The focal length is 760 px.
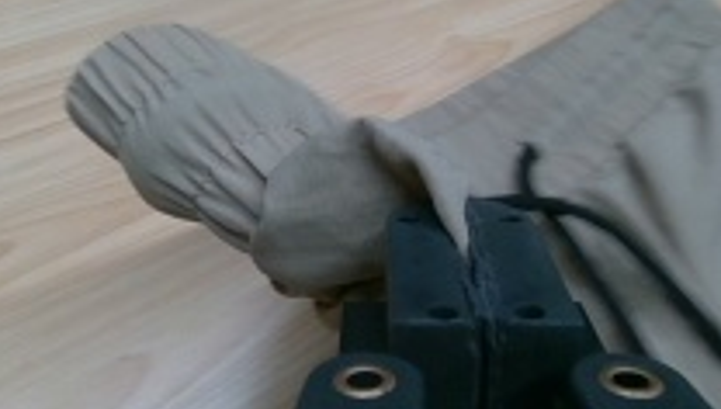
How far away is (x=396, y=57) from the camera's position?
34.0 centimetres

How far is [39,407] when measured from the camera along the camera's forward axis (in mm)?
215

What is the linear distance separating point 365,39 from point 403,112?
5.0 centimetres

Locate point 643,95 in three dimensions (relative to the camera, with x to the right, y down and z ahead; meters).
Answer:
(0.124, -0.048, 0.326)

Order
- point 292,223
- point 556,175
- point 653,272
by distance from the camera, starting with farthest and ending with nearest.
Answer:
point 556,175 > point 653,272 > point 292,223

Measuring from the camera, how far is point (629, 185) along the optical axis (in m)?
0.286

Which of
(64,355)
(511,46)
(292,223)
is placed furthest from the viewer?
(511,46)

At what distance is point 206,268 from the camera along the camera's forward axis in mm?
252

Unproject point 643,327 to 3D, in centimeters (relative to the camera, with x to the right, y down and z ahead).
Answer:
(9.2, 4.0, 24.2)

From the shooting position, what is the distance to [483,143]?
0.297 m

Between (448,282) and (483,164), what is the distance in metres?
0.205

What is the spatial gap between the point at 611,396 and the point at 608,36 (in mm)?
314

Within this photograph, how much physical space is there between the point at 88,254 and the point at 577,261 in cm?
16.6

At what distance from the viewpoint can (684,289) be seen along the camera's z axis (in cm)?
24.9

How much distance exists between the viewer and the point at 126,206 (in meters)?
0.267

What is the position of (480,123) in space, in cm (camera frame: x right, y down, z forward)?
(4.9, -3.3, 30.6)

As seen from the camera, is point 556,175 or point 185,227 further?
point 556,175

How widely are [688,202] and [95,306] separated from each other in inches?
8.41

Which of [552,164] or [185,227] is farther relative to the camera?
[552,164]

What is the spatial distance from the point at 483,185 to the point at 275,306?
0.091 meters

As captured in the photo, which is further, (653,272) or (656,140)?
(656,140)

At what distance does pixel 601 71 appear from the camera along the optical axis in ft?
1.097

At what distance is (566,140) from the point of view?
0.987 feet
